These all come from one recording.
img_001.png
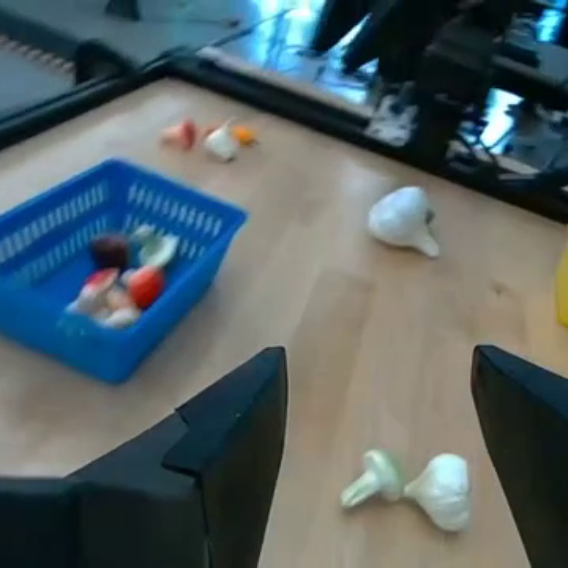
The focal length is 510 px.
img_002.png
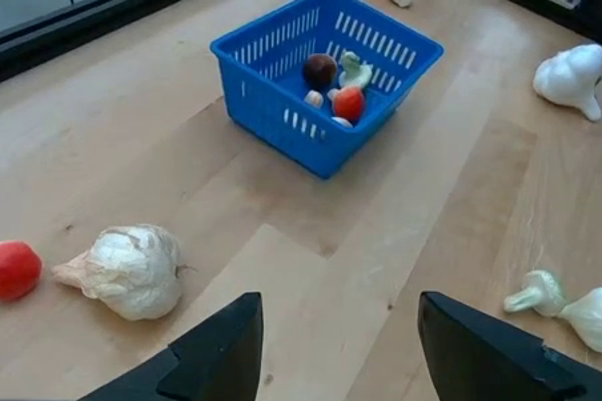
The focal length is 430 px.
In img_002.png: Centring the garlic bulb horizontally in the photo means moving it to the right.
